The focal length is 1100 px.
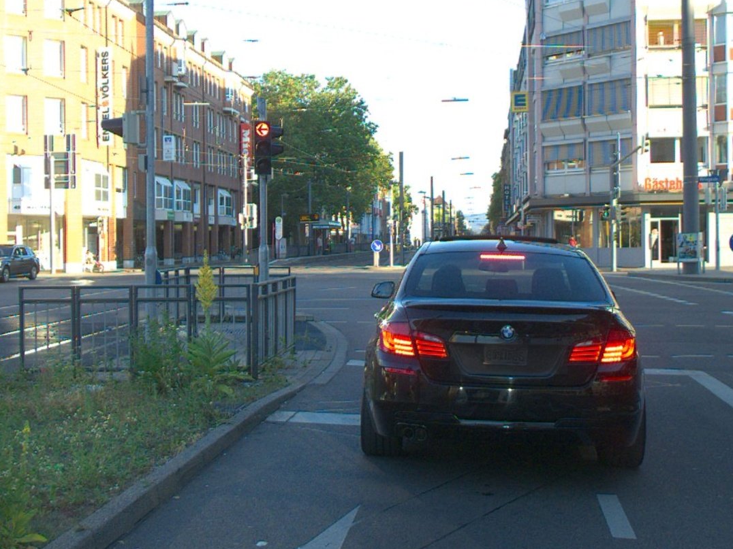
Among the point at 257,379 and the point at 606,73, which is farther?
the point at 606,73

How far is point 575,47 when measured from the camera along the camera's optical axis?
61.7 metres

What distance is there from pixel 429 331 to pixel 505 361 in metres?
0.48

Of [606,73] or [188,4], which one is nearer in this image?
[188,4]

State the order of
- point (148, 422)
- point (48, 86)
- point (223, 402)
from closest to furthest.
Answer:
1. point (148, 422)
2. point (223, 402)
3. point (48, 86)

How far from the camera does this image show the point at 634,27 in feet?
192

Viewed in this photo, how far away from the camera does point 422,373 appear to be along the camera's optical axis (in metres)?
6.74

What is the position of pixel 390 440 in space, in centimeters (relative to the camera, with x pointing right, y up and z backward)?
(15, -103, -723)

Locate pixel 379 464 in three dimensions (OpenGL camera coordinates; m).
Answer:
(0.08, -1.16, -7.12)

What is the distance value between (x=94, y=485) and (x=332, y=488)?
4.61 feet

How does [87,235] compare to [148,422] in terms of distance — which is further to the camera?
[87,235]

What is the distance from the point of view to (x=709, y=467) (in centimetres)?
761

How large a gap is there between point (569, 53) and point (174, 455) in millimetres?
63145

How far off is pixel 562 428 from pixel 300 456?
1.95 metres

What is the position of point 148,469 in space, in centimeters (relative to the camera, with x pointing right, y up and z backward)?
(-134, -114, -673)

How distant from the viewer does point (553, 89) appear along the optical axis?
6289 cm

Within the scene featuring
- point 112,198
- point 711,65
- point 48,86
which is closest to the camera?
point 711,65

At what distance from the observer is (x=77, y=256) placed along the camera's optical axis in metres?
64.6

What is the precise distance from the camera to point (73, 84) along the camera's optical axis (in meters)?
64.3

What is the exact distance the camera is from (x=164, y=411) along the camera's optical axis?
884 centimetres

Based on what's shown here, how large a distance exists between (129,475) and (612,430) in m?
2.89

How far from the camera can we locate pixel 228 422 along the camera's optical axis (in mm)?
8442

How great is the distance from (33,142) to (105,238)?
888 centimetres
